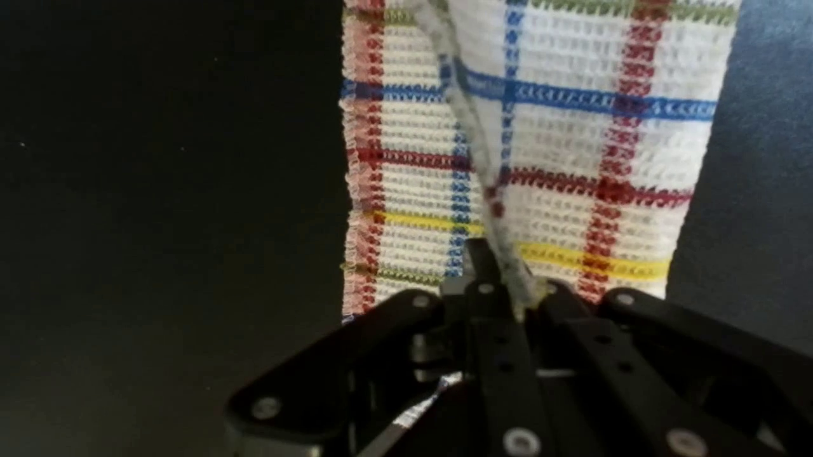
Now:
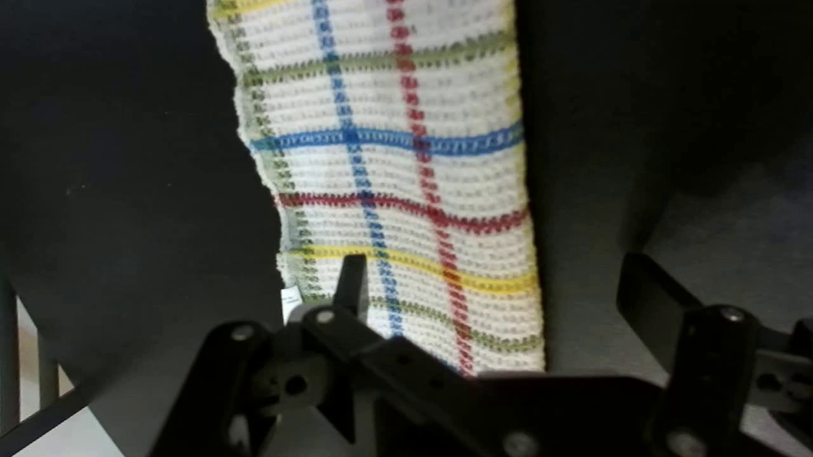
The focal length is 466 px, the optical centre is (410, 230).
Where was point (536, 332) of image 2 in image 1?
hidden
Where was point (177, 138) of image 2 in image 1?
[221, 76]
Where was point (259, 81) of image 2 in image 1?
[385, 16]
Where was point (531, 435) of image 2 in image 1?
on the gripper
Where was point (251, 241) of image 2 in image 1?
[291, 212]
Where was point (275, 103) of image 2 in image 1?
[398, 42]
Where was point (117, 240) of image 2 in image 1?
[50, 211]
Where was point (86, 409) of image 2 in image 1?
out of view
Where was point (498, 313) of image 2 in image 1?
hidden
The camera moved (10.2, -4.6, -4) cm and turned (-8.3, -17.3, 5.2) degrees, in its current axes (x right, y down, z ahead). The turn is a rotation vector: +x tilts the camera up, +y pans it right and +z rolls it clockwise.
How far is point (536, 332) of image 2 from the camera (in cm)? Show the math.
In image 1: hidden, so can't triangulate
Depth by eye ≈ 19.3 cm
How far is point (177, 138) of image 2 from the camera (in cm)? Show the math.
In image 1: (221, 76)
Lens distortion: small
With the camera's turn undone = (221, 76) rotated by (8.3, 17.3, -5.2) degrees = (350, 24)
Disparity in x = 350 - 177 = 173 px
Pixels from centre = 350 - 410 = -60 px
Depth = (focal length * move right - pixels from centre * move ahead) / disparity = (466 * 10.2 - (-60) * (-4)) / 173 = (4753.2 - 240) / 173 = 4513.2 / 173 = 26.1 cm
